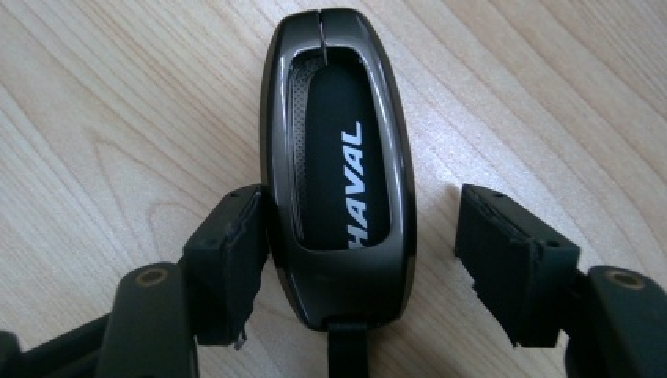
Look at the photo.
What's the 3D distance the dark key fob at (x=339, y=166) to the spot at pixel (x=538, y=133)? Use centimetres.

Around 6.7 cm, point to point.

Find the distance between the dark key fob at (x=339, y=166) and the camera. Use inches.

3.3 in from the camera.

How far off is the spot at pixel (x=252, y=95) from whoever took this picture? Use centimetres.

The spot at pixel (x=252, y=95) sits about 10.8 cm away.

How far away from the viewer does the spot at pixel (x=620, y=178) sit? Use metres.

I'd say 0.105 m.

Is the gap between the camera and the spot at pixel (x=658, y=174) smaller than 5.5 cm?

no

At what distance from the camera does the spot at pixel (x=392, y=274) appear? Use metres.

Close to 0.089 m.

